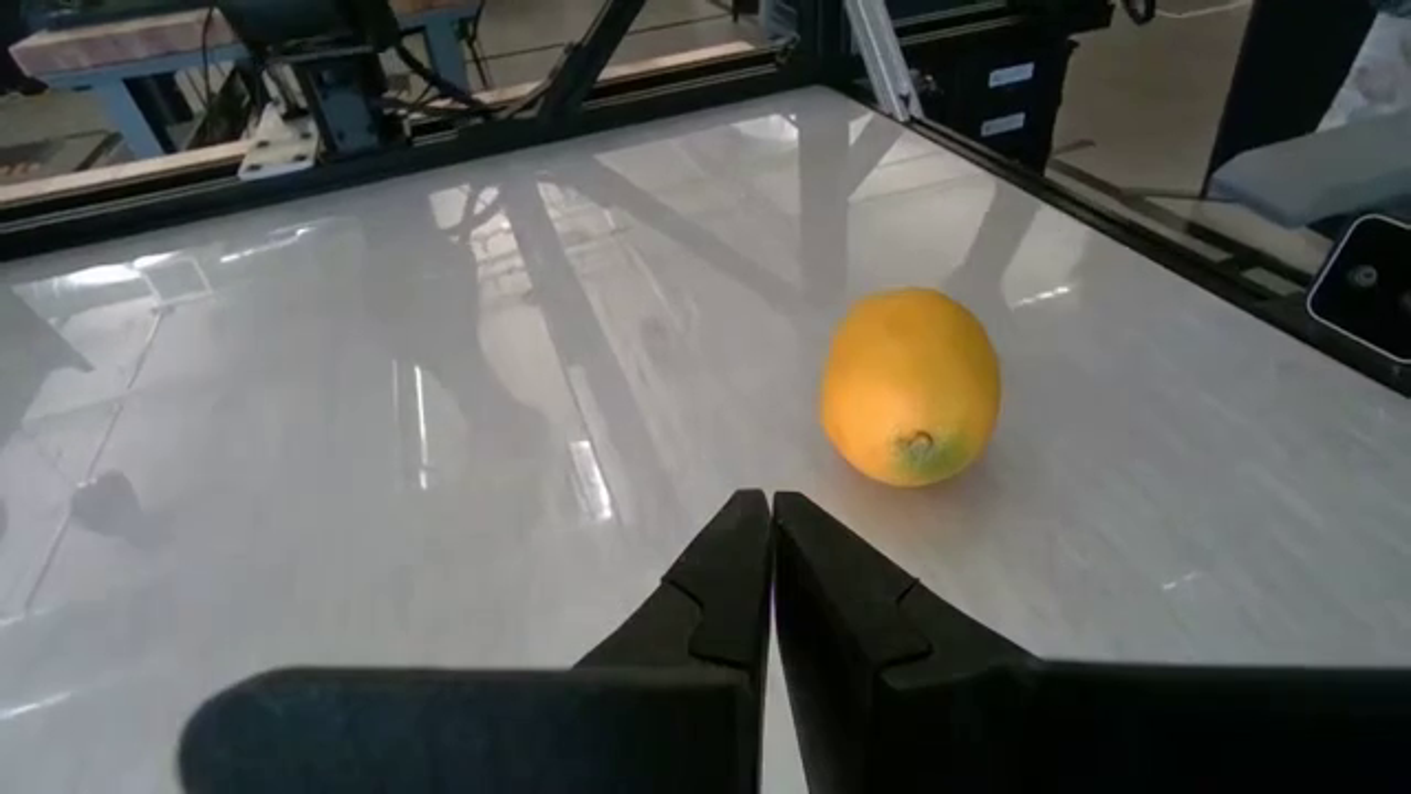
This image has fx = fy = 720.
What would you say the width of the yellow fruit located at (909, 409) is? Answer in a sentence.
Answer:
In reality, the yellow fruit located at (909, 409) is 2.1 inches wide.
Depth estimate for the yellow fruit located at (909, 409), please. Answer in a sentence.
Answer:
From where the picture was taken, the yellow fruit located at (909, 409) is about 8.1 inches away.
